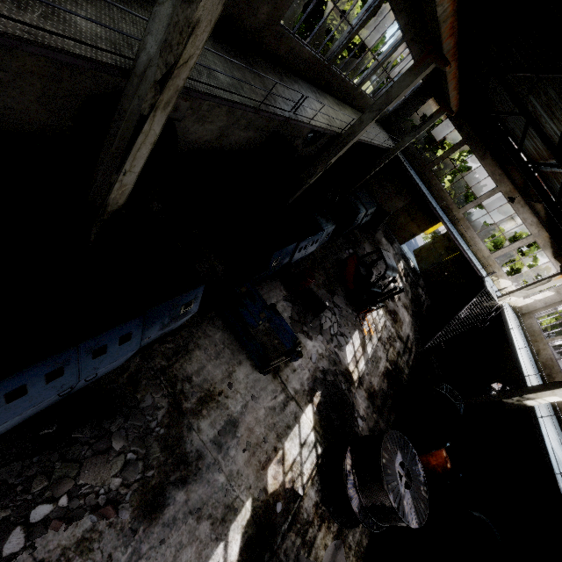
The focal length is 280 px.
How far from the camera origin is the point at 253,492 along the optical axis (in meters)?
6.37

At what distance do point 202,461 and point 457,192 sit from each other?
4567 cm

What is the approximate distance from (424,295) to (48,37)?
939 inches

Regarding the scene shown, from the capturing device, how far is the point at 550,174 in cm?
1625

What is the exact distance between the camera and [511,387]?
1555cm

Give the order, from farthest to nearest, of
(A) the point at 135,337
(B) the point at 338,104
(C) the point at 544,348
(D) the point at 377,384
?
(C) the point at 544,348 > (B) the point at 338,104 > (D) the point at 377,384 > (A) the point at 135,337

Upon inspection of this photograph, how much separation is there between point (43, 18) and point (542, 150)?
20.3m

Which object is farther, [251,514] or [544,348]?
[544,348]

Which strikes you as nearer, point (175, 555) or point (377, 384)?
point (175, 555)

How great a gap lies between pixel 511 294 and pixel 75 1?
23.5 metres

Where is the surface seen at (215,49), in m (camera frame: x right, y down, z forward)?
(-1.51, -5.34, 6.48)

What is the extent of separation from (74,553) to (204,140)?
37.2 feet

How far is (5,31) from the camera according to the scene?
290 centimetres

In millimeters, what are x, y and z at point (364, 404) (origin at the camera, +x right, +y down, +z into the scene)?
(3159, 4648, 10586)

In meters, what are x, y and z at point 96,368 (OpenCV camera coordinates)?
(-2.98, 1.41, 4.52)

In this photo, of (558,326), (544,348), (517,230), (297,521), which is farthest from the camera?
(517,230)

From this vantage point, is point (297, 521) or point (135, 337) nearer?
point (135, 337)

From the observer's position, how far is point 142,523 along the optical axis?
488 centimetres

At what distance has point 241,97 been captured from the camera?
6156mm

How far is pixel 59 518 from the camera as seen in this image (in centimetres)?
428

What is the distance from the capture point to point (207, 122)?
984 centimetres

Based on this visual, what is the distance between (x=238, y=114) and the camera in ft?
34.3

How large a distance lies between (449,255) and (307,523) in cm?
2215
